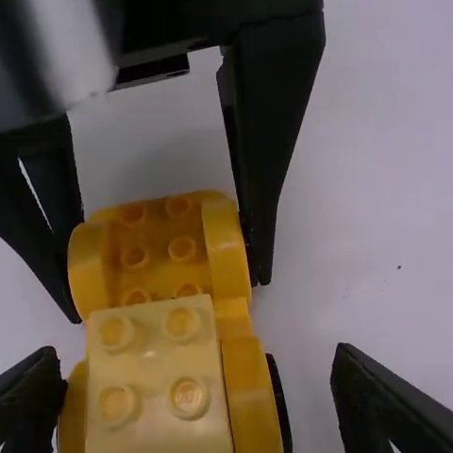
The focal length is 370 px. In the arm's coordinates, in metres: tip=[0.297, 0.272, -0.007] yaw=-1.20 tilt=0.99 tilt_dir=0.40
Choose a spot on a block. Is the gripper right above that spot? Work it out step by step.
Block: at (157, 400)
Going straight down, the gripper lands at: (197, 366)
Error right in the picture: about -0.009 m
Error up in the picture: about -0.009 m
Picture right, in the arm's axes = (cos(yaw), sin(yaw)) = (cos(-1.20), sin(-1.20)) = (0.362, -0.932)
Picture up, in the arm's axes = (-sin(yaw), cos(yaw)) = (0.932, 0.362)
Move = error right * picture right + error up * picture up = -0.009 * (0.362, -0.932) + (-0.009) * (0.932, 0.362) = (-0.012, 0.005) m
Target = tip + move = (0.297, 0.272) + (-0.012, 0.005) = (0.285, 0.277) m
Length of the move = sqrt((-0.012)^2 + 0.005^2) = 0.013 m
Lined up (within 0.02 m)? 0.013 < 0.02, so yes
